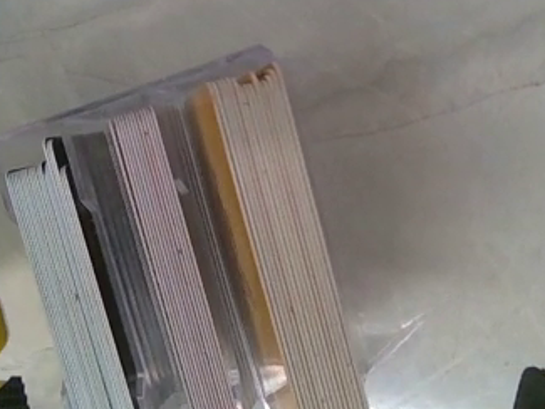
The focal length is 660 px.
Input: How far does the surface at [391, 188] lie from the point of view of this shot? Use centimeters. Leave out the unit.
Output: 19.6
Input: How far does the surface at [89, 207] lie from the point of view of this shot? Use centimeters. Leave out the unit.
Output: 17.6
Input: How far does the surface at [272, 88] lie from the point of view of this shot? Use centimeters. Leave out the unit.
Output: 12.4
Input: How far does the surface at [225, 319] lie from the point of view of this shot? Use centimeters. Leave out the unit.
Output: 15.8
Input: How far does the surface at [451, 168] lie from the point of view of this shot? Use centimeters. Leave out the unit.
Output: 18.8
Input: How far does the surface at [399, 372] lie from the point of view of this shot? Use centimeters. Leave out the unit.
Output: 20.8
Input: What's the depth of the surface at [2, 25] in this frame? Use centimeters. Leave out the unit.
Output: 23.4
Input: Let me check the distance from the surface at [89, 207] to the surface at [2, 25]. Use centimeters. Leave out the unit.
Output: 10.0
